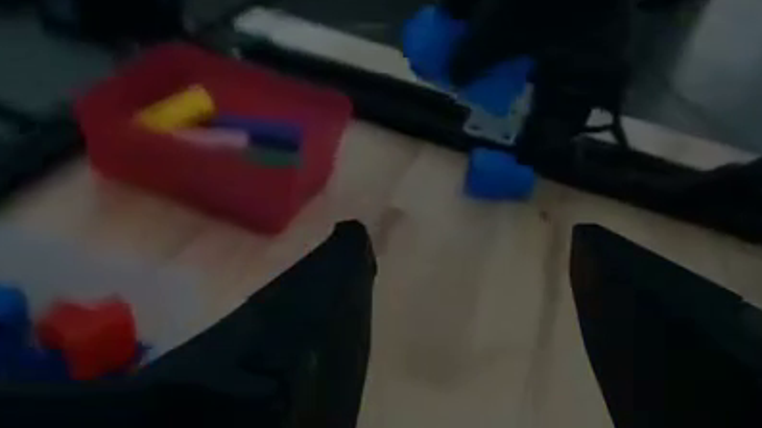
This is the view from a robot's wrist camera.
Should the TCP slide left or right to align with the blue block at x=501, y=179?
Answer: right
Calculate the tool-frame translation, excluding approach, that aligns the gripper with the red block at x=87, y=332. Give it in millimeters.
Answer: left by 176, down by 134
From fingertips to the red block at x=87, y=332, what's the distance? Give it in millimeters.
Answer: 272
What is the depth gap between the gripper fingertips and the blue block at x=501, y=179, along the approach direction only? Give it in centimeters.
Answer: 40.7
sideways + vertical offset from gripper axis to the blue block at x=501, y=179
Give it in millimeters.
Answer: right by 57, down by 157
